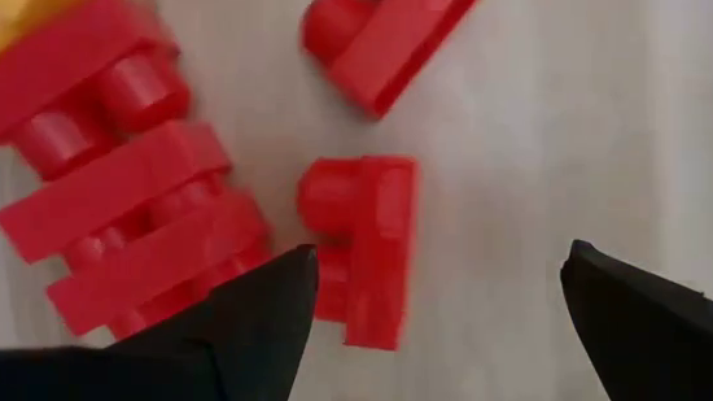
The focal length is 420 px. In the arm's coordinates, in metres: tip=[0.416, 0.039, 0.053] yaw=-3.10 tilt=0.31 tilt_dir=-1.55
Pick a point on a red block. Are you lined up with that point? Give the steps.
Red block: at (355, 199)
Spot straight below the gripper: (427, 222)
Offset right in the picture: about -0.025 m
Offset up in the picture: about 0.012 m
Picture right, in the arm's axes = (cos(yaw), sin(yaw)) = (cos(-3.10), sin(-3.10)) = (-0.999, -0.042)
Picture up, in the arm's axes = (-sin(yaw), cos(yaw)) = (0.042, -0.999)
Move = offset right * picture right + offset up * picture up = -0.025 * (-0.999, -0.042) + 0.012 * (0.042, -0.999) = (0.025, -0.011) m
Target = tip + move = (0.416, 0.039) + (0.025, -0.011) = (0.441, 0.028) m
Length of the move = sqrt(0.025^2 + (-0.011)^2) = 0.027 m
Lined up (within 0.02 m)? 0.027 >= 0.02, so no
